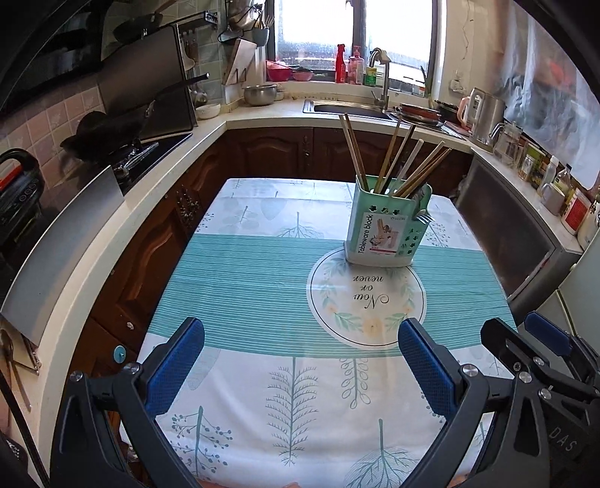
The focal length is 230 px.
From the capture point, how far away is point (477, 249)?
16.82 inches

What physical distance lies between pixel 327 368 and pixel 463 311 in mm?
259

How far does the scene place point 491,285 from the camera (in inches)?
13.90

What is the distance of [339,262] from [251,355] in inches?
8.46

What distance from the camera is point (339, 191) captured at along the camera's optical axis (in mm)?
564

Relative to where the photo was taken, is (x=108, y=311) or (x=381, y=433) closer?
(x=381, y=433)

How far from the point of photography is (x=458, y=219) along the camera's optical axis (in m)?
0.51

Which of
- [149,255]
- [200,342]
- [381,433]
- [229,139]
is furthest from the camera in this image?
[229,139]

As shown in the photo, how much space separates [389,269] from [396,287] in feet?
0.13

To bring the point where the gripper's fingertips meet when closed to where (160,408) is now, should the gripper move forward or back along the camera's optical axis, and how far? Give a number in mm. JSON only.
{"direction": "back", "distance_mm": 71}

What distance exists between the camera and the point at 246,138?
0.83m

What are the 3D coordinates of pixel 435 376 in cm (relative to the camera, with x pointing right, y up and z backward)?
(5.3, -4.7, -6.9)

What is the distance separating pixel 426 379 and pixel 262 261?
0.34 m

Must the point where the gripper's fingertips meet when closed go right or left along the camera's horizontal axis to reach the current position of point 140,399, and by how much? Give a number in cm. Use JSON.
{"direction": "left", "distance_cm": 5.0}

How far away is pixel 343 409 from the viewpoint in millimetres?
231

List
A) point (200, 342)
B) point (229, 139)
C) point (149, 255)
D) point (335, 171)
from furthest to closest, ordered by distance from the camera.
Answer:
1. point (335, 171)
2. point (229, 139)
3. point (149, 255)
4. point (200, 342)

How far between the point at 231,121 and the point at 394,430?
1.00m

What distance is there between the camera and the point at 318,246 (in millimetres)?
425

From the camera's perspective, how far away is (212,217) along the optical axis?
48.3 centimetres

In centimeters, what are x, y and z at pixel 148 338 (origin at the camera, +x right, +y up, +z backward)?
(-22.9, -12.8, -28.2)

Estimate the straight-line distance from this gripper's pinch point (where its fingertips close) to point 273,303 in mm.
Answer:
215

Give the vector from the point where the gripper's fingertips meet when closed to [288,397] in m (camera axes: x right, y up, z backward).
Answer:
(-0.012, -0.139, -0.112)

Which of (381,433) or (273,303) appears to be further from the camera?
(273,303)

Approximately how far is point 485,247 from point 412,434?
0.85m

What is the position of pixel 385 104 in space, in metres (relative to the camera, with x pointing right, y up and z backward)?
(0.486, 0.836, -1.020)

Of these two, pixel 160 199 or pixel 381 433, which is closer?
pixel 381 433

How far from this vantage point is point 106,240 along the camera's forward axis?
294 mm
